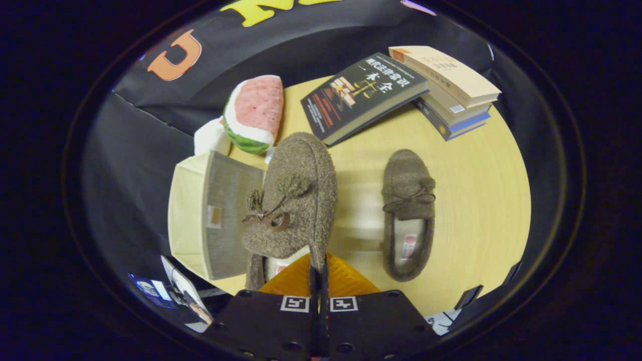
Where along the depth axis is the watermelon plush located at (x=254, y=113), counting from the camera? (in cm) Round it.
31
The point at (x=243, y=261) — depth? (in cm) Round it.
25
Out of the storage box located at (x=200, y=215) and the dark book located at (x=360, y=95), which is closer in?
storage box
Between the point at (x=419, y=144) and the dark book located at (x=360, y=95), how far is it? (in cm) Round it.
16
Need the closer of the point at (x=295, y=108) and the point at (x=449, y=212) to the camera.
point at (x=449, y=212)
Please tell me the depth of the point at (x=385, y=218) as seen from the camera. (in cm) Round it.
25
